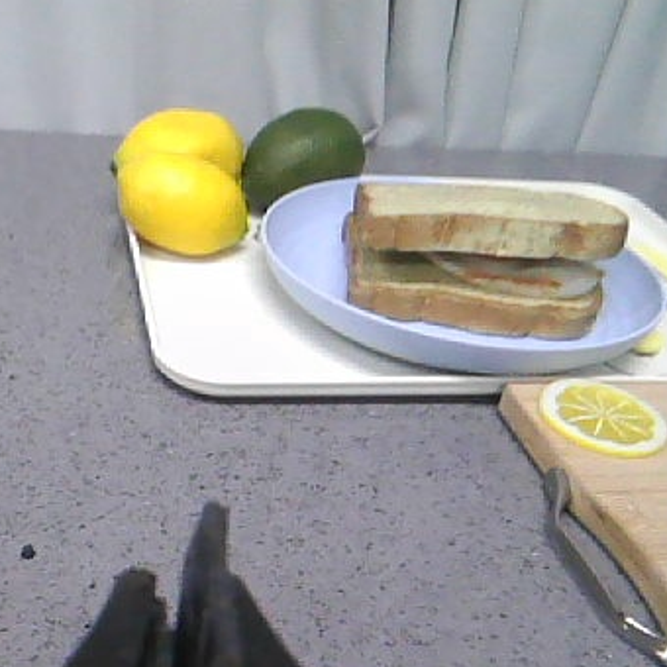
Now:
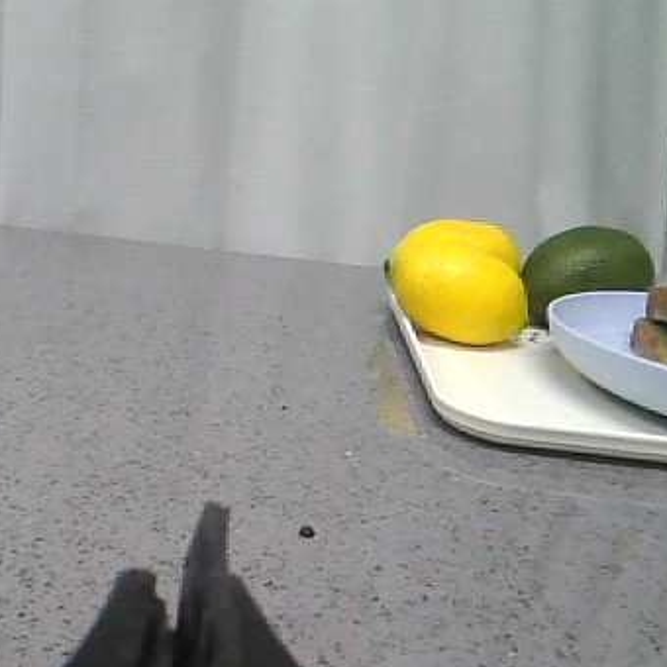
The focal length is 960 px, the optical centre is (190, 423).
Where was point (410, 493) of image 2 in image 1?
[127, 479]
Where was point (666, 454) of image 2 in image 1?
[354, 392]
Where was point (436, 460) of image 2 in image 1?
[153, 428]
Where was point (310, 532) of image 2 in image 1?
[31, 552]
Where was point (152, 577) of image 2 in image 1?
on the gripper
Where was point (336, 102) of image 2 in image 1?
out of view
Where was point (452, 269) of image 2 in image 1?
[171, 186]
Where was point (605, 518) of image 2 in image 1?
[295, 479]
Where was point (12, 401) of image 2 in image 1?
out of view
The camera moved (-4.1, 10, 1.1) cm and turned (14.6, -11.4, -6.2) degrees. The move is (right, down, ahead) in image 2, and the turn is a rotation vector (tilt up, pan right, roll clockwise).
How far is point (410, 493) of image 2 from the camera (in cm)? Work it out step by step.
In image 1: (127, 479)
Lens distortion: small
Without the rotation = (127, 479) rotated by (-14.6, 11.4, 6.2) degrees = (301, 738)
Parallax in y = 738 - 493 = 245 px
Pixels from centre = 738 - 423 = 315 px
Depth = (focal length · move down - pixels from centre · move ahead) / parallax = (960 · 10 - 315 · 1.1) / 245 = (9600 - 346.5) / 245 = 9253.5 / 245 = 37.8 cm
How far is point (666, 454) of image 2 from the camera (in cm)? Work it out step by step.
In image 1: (354, 392)
Lens distortion: small
Without the rotation = (354, 392) rotated by (-14.6, 11.4, 6.2) degrees = (557, 677)
Parallax in y = 677 - 454 = 223 px
Pixels from centre = 677 - 423 = 254 px
Depth = (focal length · move down - pixels from centre · move ahead) / parallax = (960 · 10 - 254 · 1.1) / 223 = (9600 - 279.4) / 223 = 9320.6 / 223 = 41.8 cm
